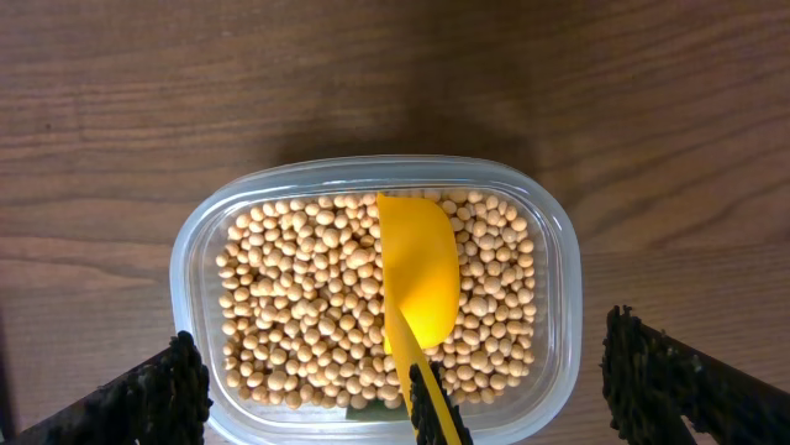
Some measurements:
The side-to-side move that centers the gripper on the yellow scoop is 10 millimetres to the right.
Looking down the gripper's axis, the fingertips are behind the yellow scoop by 63 millimetres.
